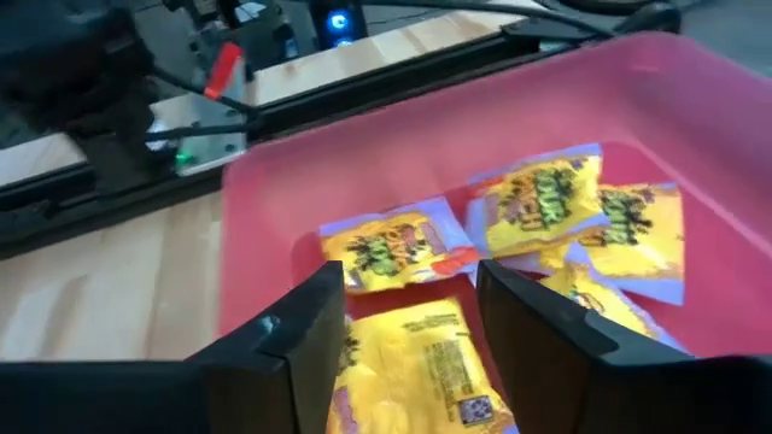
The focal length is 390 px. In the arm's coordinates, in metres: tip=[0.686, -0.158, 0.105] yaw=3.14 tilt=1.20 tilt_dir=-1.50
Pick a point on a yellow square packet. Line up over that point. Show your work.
Yellow square packet: at (416, 363)
Where the gripper would land: (447, 409)
Offset right in the picture ≈ -0.009 m
Offset up in the picture ≈ 0.009 m
Picture right, in the arm's axes = (cos(yaw), sin(yaw)) = (cos(3.14), sin(3.14)) = (-1.000, 0.002)
Picture up, in the arm's axes = (-sin(yaw), cos(yaw)) = (-0.002, -1.000)
Move = offset right * picture right + offset up * picture up = -0.009 * (-1.000, 0.002) + 0.009 * (-0.002, -1.000) = (0.009, -0.009) m
Target = tip + move = (0.686, -0.158) + (0.009, -0.009) = (0.695, -0.167) m
Distance to move = sqrt(0.009^2 + (-0.009)^2) = 0.013 m
Lined up already (within 0.02 m)? 0.013 < 0.02, so yes
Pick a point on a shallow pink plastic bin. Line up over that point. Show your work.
Shallow pink plastic bin: at (676, 84)
Where the gripper would land: (447, 409)
Offset right in the picture ≈ 0.147 m
Offset up in the picture ≈ 0.137 m
Picture right, in the arm's axes = (cos(yaw), sin(yaw)) = (cos(3.14), sin(3.14)) = (-1.000, 0.002)
Picture up, in the arm's axes = (-sin(yaw), cos(yaw)) = (-0.002, -1.000)
Move = offset right * picture right + offset up * picture up = 0.147 * (-1.000, 0.002) + 0.137 * (-0.002, -1.000) = (-0.147, -0.137) m
Target = tip + move = (0.686, -0.158) + (-0.147, -0.137) = (0.539, -0.295) m
Distance to move = sqrt((-0.147)^2 + (-0.137)^2) = 0.201 m
Lined up already (within 0.02 m)? 0.201 >= 0.02, so no
